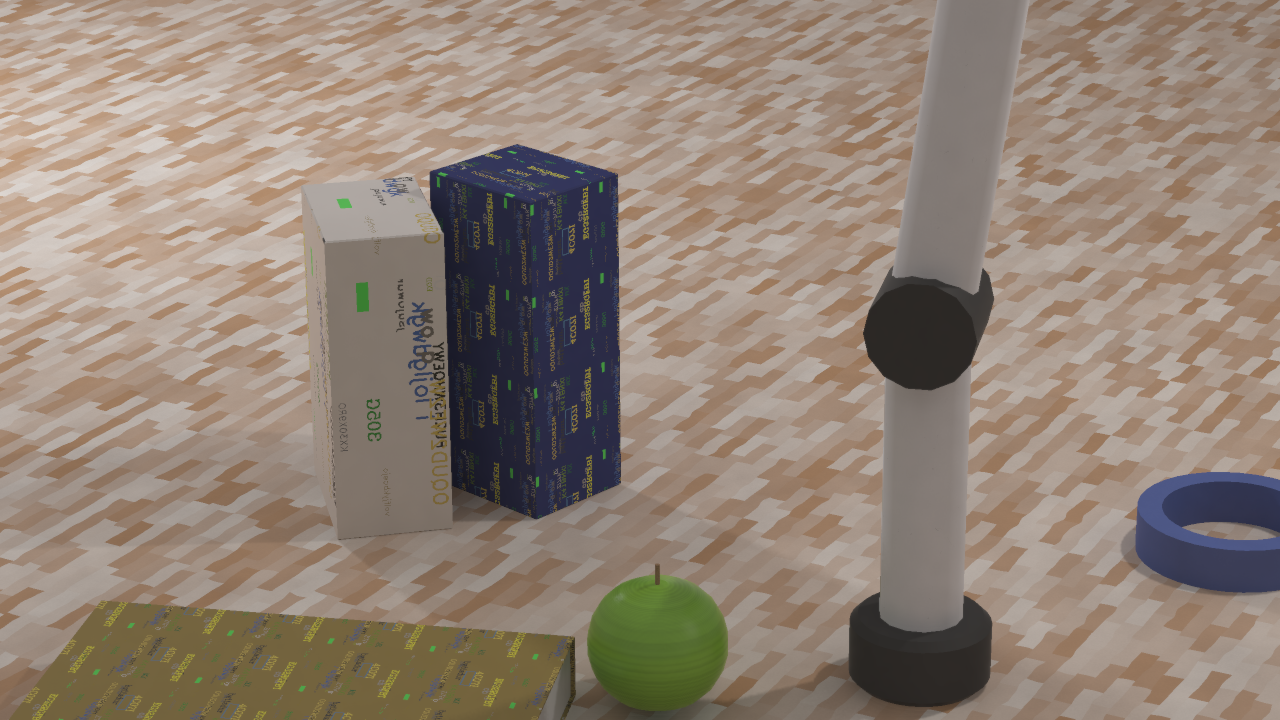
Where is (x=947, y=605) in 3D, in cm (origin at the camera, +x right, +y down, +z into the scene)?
(14.8, 11.8, 153.2)

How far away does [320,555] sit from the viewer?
170.2 centimetres

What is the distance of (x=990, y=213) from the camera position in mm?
1468

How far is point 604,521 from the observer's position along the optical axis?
1741 millimetres

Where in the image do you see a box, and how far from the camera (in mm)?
[531, 327], 1701 mm

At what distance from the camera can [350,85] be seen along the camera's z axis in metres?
2.520

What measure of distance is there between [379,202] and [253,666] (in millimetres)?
312

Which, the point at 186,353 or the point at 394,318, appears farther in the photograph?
the point at 186,353

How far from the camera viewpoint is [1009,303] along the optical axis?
205.3 cm

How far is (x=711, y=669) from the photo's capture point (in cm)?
151.3

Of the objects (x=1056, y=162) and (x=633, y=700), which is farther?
(x=1056, y=162)

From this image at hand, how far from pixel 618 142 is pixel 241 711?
3.214 ft

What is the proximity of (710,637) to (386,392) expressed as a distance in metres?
0.275

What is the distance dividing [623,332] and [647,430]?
161 millimetres

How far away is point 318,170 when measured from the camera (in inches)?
91.30

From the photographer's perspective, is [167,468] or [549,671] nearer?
[549,671]

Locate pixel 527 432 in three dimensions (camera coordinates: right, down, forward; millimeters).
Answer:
(-61, 39, 1727)

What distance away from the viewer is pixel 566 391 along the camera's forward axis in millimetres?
1734
